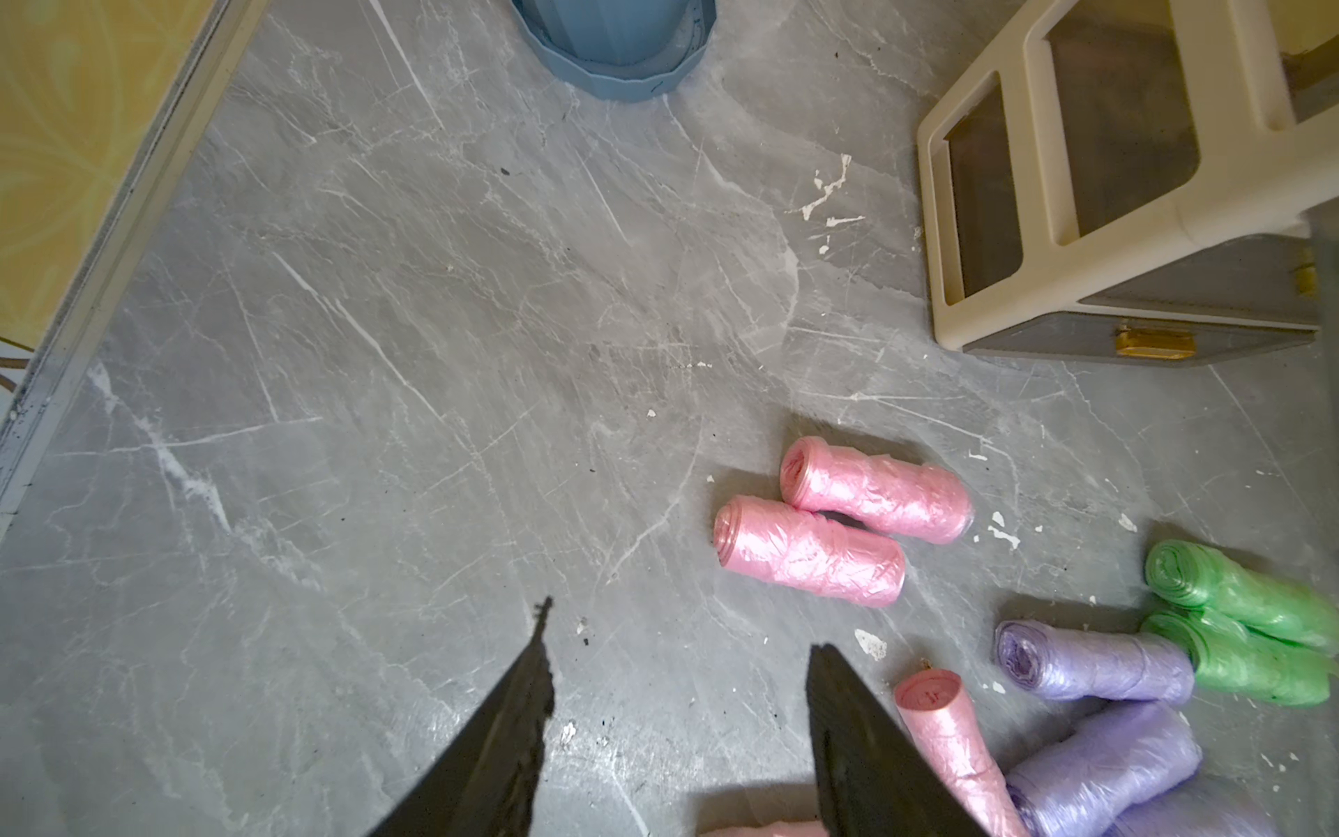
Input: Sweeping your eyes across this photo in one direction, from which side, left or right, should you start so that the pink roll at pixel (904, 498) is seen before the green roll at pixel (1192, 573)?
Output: left
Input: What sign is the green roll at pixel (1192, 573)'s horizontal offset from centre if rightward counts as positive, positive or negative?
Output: positive
